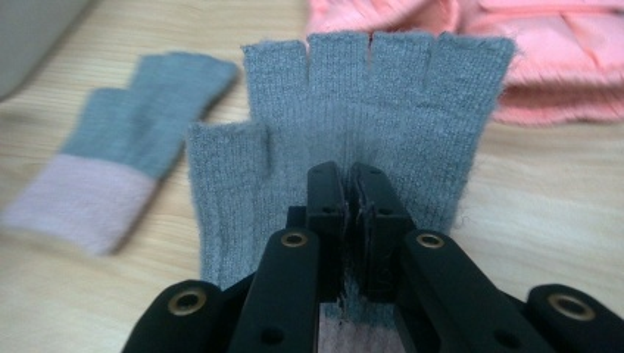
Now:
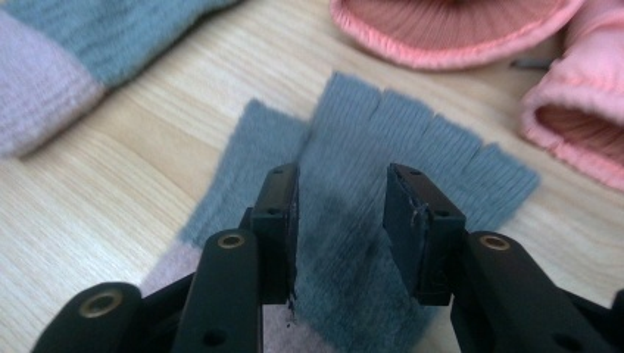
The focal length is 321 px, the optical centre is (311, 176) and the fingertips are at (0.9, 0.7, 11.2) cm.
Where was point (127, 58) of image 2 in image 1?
[166, 155]
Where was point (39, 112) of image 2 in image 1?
[118, 213]
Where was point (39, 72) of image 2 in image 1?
[108, 186]
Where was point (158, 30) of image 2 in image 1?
[180, 128]
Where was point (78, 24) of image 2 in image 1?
[122, 144]
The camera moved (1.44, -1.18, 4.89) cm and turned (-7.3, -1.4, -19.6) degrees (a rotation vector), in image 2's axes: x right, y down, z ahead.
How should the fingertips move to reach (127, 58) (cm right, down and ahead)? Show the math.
Same point in image 1: (166, 155)
Lens distortion: small
Without the rotation = (166, 155) rotated by (7.3, 1.4, 19.6) degrees = (194, 67)
Parallax in x = 194 - 127 = 67 px
Pixels from centre = 194 - 311 = -117 px
Depth = (focal length · move right - pixels from centre · move ahead) / parallax = (321 · 1.44 - (-117) · 4.89) / 67 = (462.24 - (-572.13)) / 67 = 1034.37 / 67 = 15.4 cm
Right of the camera = (x - centre x) · depth / focal length = (127 - 311) · 15.4 / 321 = -8.8 cm
Down from the camera = (y - centre y) · depth / focal length = (58 - 176) · 15.4 / 321 = -5.7 cm
From the fingertips = (right, down, depth) - fingertips = (-8.8, -5.7, 15.4) - (0.9, 0.7, 11.2) = (-9.7, -6.4, 4.2) cm
Is that point where the fingertips would close? no
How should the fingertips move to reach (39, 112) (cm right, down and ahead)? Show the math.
Same point in image 1: (118, 213)
Lens distortion: small
Without the rotation = (118, 213) rotated by (7.3, 1.4, 19.6) degrees = (133, 108)
Parallax in x = 133 - 39 = 94 px
Pixels from centre = 133 - 311 = -178 px
Depth = (focal length · move right - pixels from centre · move ahead) / parallax = (321 · 1.44 - (-178) · 4.89) / 94 = (462.24 - (-870.42)) / 94 = 1332.66 / 94 = 14.2 cm
Right of the camera ≈ -12.2 cm
Down from the camera ≈ -2.8 cm
From the fingertips = (right, down, depth) - fingertips = (-12.2, -2.8, 14.2) - (0.9, 0.7, 11.2) = (-13.1, -3.5, 3.0) cm
Is that point where the fingertips would close? no
